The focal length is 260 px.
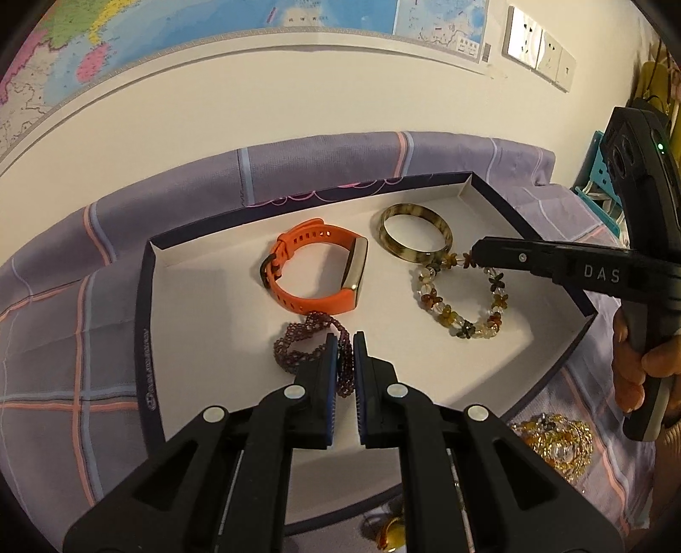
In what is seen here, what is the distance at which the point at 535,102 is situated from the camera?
0.918ft

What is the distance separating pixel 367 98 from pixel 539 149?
0.384m

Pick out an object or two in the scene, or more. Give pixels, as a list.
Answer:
- tortoiseshell bangle (419,257)
- orange watch band (315,272)
- dark purple bead bracelet (298,336)

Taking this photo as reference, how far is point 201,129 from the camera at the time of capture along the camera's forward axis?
0.181 meters

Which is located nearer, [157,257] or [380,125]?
[157,257]

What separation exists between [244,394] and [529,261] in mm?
178

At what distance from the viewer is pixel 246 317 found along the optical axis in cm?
14.8

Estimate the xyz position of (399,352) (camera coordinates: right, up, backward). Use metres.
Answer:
(0.032, -0.045, -0.143)

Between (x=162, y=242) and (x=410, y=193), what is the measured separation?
204 mm

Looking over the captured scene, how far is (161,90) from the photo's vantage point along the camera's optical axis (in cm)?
13.6

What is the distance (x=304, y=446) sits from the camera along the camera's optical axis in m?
0.066

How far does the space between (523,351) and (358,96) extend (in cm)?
26.4

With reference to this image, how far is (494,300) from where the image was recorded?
167mm

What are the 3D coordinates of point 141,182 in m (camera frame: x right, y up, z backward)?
(-0.185, 0.085, -0.178)

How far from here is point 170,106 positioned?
0.150 meters

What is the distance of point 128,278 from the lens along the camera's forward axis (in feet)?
0.510

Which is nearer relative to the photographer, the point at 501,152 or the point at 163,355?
the point at 163,355

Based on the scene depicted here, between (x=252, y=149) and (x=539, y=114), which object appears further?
(x=539, y=114)
